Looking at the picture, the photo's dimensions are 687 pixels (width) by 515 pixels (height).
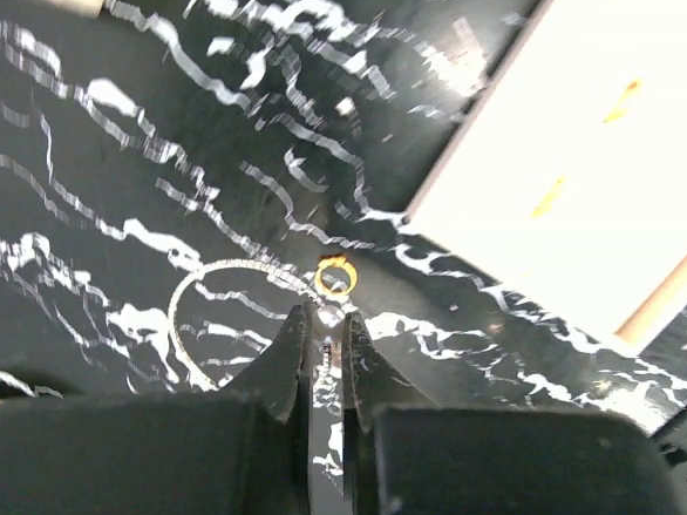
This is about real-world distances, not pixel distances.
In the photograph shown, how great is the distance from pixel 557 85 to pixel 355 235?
0.391 ft

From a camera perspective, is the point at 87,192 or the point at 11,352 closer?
the point at 87,192

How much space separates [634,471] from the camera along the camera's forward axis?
0.102ft

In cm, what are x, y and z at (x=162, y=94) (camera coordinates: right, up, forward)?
(-9.3, 8.3, 23.3)

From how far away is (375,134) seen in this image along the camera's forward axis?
232 millimetres

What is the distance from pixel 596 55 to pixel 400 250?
127 mm

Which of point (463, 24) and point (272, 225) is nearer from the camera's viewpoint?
point (463, 24)

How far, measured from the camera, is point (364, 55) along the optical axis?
0.726 feet

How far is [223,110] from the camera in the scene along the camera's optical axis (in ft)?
0.765

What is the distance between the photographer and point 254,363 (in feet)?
0.316

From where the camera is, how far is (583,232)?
0.226m

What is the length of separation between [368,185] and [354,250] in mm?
36

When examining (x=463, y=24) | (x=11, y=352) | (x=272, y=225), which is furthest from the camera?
(x=11, y=352)

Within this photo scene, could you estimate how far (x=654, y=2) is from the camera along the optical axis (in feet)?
0.643

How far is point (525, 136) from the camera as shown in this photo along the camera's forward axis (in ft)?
0.703

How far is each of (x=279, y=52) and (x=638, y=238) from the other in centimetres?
19.9

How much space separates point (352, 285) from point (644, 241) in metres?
0.149

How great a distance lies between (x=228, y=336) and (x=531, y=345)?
0.177 m

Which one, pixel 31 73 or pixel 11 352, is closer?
pixel 31 73

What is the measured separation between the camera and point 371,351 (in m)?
0.106

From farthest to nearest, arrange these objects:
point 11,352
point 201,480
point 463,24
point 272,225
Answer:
point 11,352
point 272,225
point 463,24
point 201,480

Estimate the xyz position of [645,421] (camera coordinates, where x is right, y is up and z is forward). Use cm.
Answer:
(2.2, -1.2, 3.4)

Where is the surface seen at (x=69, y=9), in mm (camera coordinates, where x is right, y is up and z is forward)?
(-135, 122, 223)
